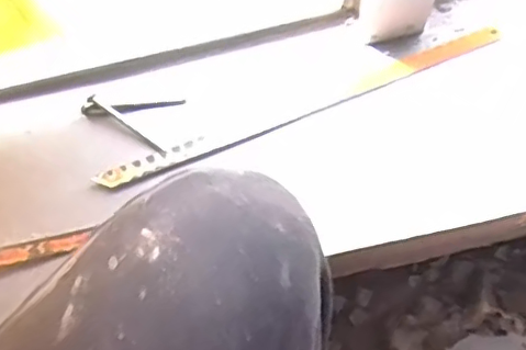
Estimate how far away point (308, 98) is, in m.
0.41
